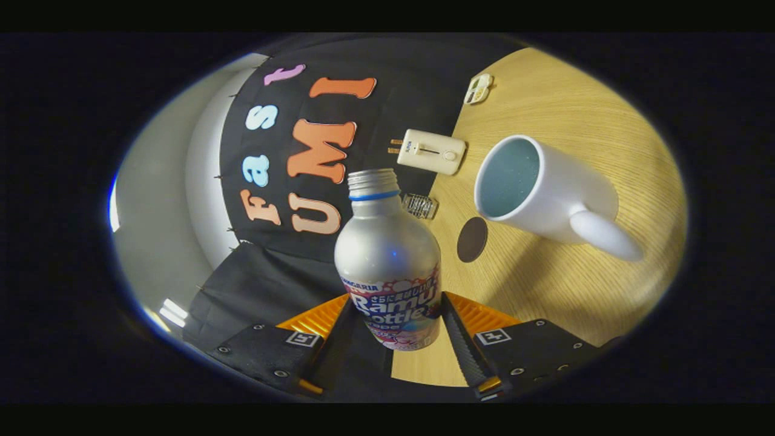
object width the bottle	0.06 m
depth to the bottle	0.10 m
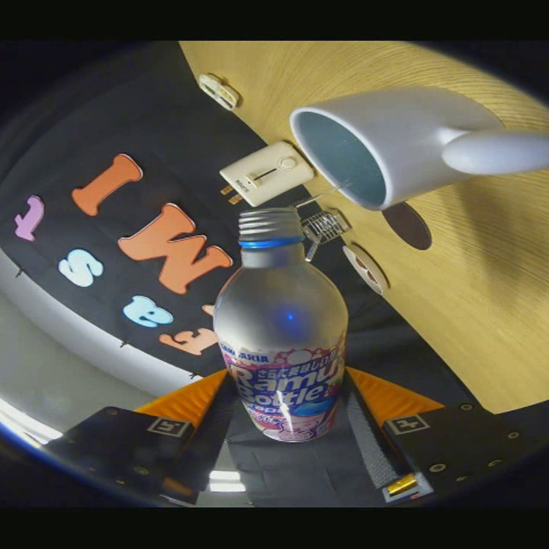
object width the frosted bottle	0.06 m
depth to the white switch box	0.44 m
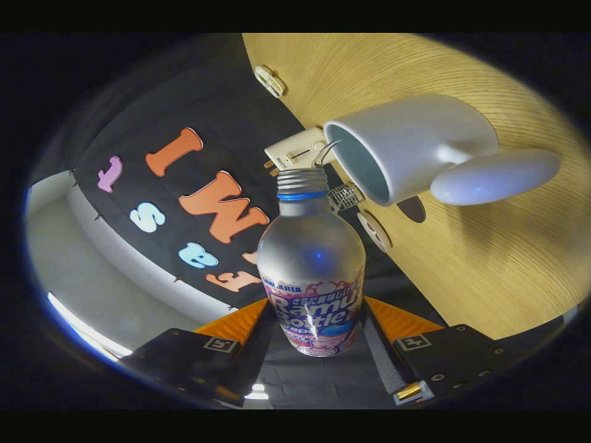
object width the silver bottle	0.06 m
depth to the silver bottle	0.10 m
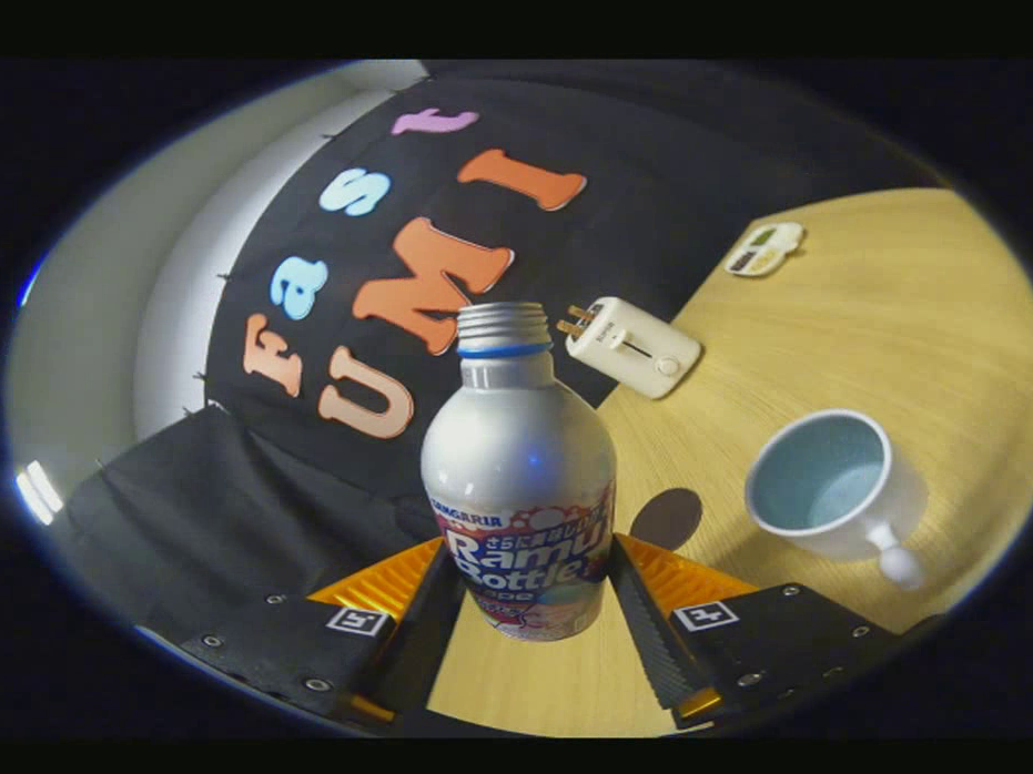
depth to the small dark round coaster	0.35 m
